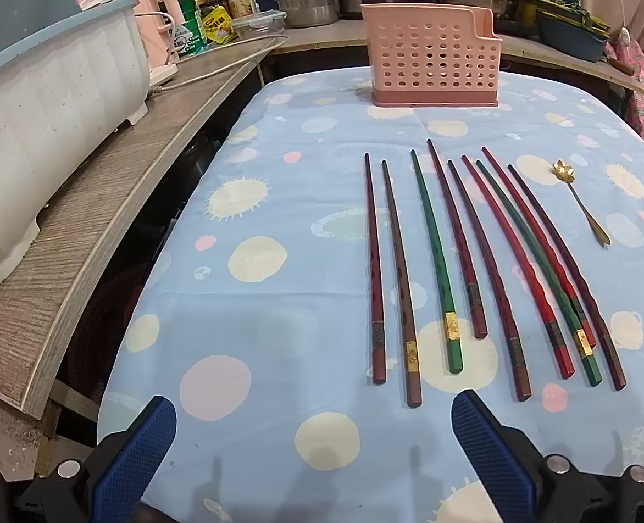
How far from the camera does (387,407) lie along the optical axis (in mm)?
173

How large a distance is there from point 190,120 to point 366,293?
10.90 inches

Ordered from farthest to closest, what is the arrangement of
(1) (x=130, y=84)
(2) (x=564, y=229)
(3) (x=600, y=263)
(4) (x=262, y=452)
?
(1) (x=130, y=84) → (2) (x=564, y=229) → (3) (x=600, y=263) → (4) (x=262, y=452)

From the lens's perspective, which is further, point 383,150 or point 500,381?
point 383,150

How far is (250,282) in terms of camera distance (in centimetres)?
24.9

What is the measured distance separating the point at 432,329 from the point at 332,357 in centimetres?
6.5

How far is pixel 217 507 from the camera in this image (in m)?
0.14

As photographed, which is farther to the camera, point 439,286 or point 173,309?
point 173,309

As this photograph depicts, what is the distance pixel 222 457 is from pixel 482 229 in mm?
245

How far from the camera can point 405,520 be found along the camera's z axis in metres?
0.13

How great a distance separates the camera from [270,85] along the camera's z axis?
0.57 m

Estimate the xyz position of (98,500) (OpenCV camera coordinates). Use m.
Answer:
(-0.051, 0.053, 0.049)

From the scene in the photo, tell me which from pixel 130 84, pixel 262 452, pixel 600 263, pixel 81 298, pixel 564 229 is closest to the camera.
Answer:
pixel 262 452

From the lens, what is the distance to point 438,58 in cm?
36.5

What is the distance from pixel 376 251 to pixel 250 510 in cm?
19.3

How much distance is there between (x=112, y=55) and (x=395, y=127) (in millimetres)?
349

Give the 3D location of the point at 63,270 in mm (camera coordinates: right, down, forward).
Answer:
(-192, 1, 198)

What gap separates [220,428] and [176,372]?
55 millimetres

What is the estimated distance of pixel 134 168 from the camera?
0.28 m

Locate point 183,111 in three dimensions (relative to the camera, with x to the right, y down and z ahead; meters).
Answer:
(-0.168, -0.191, 0.367)

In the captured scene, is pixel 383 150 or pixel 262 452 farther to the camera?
pixel 383 150

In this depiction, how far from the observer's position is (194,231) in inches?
11.85

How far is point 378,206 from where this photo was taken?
0.28m
